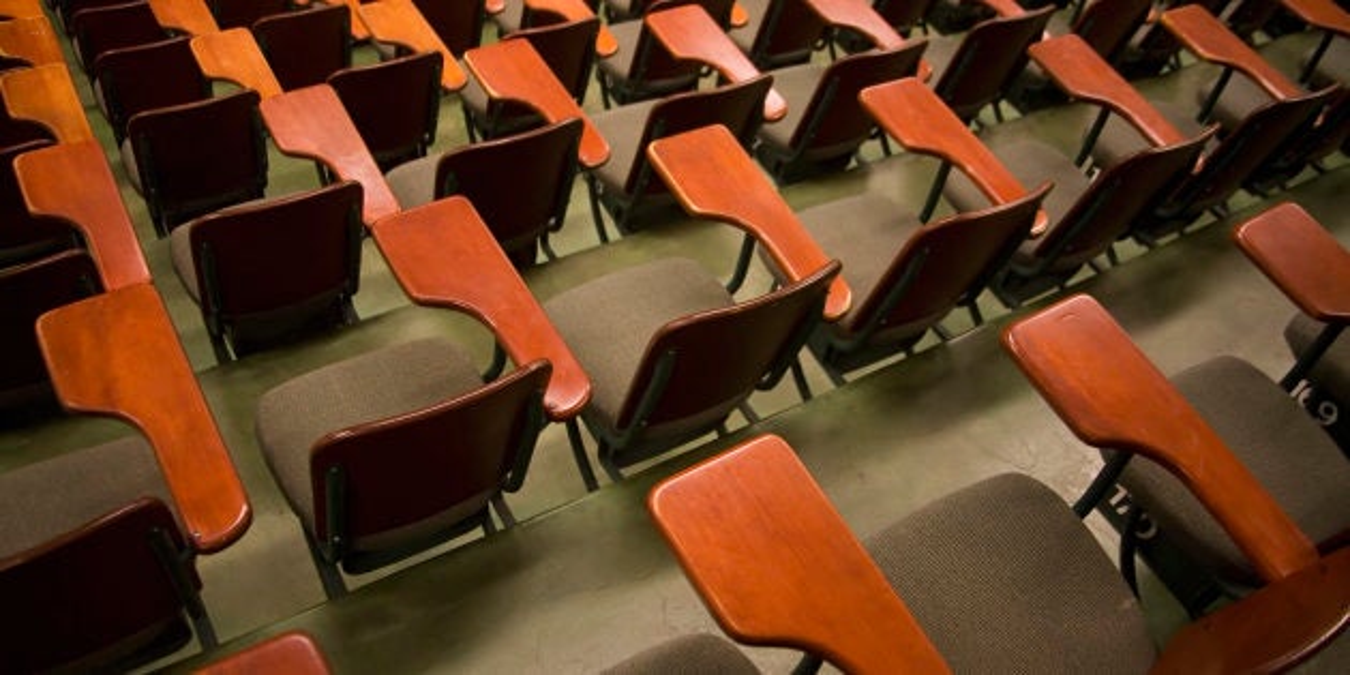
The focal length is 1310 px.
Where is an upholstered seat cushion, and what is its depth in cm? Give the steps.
Pixel: (352, 403)
Opposite edges: (264, 453), (459, 348)
Span in the image = √((459 − 264)² + (453 − 348)²) = 221 px
Real span ≈ 36.0 cm
Distance = focal length × real span ÷ span in the image = 1310 × 36.0 ÷ 221 = 213.4 cm
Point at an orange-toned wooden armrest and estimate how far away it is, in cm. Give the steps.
Pixel: (1149, 423)
Opposite edges: (1027, 318), (1308, 564)
Span in the image = √((1308 − 1027)² + (564 − 318)²) = 373 px
Real span ≈ 55.6 cm
Distance = focal length × real span ÷ span in the image = 1310 × 55.6 ÷ 373 = 195.3 cm
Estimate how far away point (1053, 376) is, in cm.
196.9
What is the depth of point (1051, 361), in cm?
198.5
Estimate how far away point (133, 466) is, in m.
1.986
